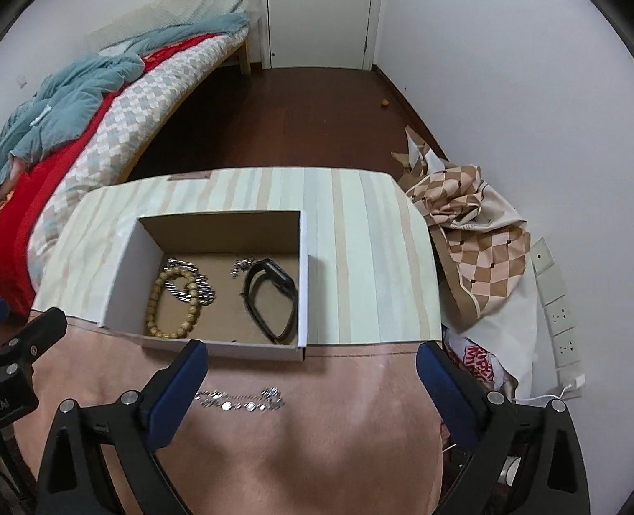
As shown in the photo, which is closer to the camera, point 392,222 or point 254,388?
point 254,388

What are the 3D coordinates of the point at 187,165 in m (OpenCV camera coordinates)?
(-0.582, -0.422, 1.011)

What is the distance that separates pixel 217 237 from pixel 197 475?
237mm

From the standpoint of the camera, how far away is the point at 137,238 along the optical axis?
8.36 inches

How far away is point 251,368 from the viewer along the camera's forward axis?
0.212 m

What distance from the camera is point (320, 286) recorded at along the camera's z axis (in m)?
0.257

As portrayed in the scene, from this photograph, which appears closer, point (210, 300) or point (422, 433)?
point (422, 433)

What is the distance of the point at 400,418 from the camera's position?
0.629ft

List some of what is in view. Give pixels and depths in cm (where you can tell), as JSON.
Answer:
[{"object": "pink mat", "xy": [272, 467], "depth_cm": 16.5}, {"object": "sparkly silver chain", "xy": [240, 401]}, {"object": "chunky silver link chain", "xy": [205, 293]}, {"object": "wooden bead bracelet", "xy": [155, 304]}, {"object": "desk", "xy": [355, 245], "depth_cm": 28.2}, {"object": "black watch band", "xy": [272, 302]}]

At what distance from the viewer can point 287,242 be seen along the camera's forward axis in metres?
0.255

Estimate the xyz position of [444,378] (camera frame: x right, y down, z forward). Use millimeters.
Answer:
(46, 43, 77)

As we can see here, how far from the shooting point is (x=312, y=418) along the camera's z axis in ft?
0.628

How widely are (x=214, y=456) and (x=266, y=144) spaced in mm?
1163

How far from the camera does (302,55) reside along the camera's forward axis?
5.366 ft

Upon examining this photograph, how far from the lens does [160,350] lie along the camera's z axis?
0.211 metres

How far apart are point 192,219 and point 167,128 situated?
56.68 inches

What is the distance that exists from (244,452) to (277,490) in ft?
0.152

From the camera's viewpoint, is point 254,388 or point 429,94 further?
point 429,94
